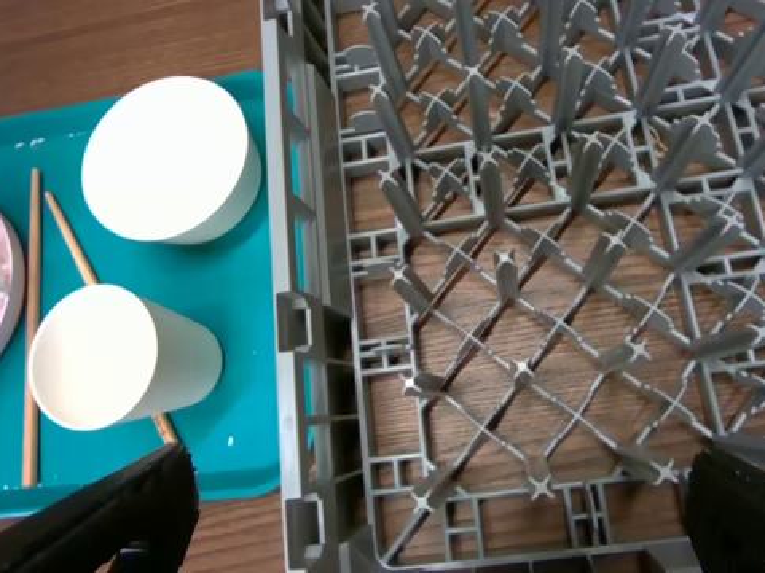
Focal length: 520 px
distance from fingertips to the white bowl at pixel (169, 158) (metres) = 0.334
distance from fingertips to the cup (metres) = 0.258
